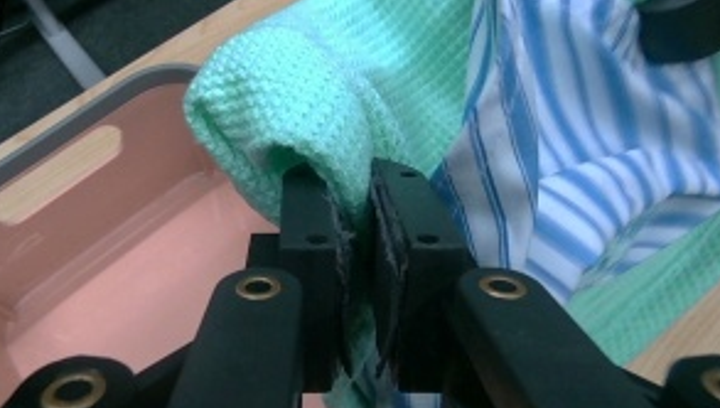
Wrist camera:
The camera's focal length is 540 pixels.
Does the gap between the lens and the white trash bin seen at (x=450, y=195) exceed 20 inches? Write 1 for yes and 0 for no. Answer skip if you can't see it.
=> skip
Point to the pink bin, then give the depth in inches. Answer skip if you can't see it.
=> (x=35, y=276), 12.2 inches
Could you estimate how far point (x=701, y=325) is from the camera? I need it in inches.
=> 11.1
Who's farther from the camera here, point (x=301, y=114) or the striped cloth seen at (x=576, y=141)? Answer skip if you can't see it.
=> striped cloth seen at (x=576, y=141)
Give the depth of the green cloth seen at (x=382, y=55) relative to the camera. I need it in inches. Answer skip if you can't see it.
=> 5.6
